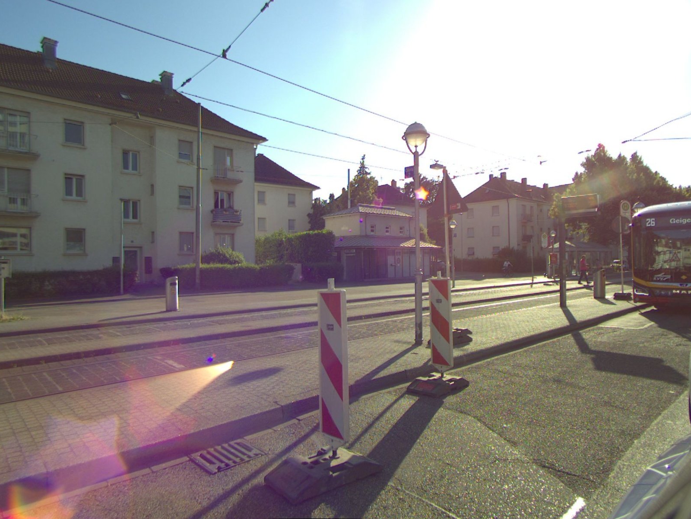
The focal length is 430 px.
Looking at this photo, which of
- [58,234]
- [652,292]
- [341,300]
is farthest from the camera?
[58,234]

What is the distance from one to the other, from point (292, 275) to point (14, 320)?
17.9 m

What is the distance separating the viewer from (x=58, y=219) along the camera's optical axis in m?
22.1

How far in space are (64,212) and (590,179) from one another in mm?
52898

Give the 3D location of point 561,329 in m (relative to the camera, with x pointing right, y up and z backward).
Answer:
(4.45, -1.39, -9.23)

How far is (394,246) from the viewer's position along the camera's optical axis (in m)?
35.7

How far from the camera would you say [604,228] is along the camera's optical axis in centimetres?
5117

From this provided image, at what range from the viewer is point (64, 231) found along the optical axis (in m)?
22.4

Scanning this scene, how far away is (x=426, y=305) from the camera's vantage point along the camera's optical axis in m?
14.0

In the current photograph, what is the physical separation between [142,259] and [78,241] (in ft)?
12.3

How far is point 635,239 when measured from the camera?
1375cm

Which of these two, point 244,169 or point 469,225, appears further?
point 469,225

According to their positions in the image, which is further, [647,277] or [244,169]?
[244,169]

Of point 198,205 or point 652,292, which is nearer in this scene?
point 652,292

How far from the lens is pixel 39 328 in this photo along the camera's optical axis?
32.0 ft

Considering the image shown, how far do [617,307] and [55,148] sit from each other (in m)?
26.0

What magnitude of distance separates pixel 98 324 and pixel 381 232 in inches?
1126

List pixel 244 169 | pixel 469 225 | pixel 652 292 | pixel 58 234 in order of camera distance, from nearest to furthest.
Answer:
pixel 652 292, pixel 58 234, pixel 244 169, pixel 469 225

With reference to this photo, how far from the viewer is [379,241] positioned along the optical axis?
112 ft

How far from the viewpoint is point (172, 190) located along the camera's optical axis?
87.1 ft

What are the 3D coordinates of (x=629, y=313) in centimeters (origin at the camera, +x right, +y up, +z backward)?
(776, -143, -1236)

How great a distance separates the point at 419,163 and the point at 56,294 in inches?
729

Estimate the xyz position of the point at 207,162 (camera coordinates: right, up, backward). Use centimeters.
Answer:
(-933, 629, -2824)
